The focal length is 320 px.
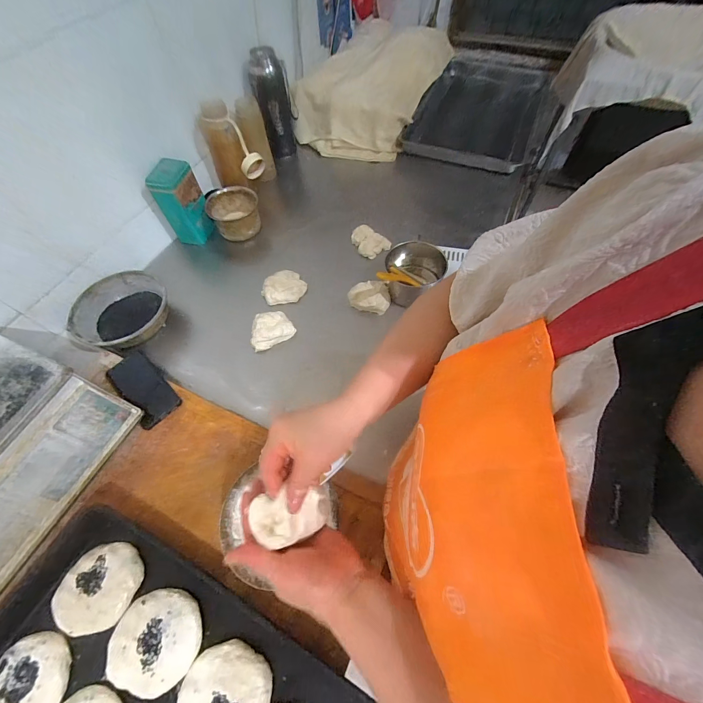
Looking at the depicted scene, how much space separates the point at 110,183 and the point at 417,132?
2.905 ft

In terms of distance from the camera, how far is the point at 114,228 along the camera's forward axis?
27.54 inches

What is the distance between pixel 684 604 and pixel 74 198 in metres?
0.91

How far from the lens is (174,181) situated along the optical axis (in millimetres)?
692

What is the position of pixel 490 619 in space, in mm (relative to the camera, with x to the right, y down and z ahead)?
(83, 160, 192)

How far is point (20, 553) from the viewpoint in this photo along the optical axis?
1.516 feet

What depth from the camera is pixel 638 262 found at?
19.8 cm

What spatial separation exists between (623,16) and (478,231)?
3.119 feet

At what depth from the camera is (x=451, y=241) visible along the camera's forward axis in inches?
31.14

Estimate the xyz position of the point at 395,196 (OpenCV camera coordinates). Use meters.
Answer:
(0.120, -0.417, 0.867)

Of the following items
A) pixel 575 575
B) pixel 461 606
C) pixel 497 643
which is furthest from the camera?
pixel 461 606

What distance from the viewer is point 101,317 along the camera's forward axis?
0.70 m

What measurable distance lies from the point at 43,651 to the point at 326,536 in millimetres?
408

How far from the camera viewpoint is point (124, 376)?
24.96 inches

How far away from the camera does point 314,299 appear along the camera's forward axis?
76.1cm

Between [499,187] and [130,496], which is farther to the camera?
[499,187]

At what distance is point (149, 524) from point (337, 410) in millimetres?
396

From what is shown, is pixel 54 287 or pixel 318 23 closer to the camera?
pixel 54 287

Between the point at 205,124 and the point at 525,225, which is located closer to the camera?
the point at 525,225

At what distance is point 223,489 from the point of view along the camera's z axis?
1.699 feet

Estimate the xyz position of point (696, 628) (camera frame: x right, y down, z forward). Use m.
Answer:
(0.128, 0.103, 0.120)

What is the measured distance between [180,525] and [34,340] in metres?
0.49

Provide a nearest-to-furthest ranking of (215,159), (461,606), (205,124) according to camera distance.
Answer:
(461,606), (205,124), (215,159)
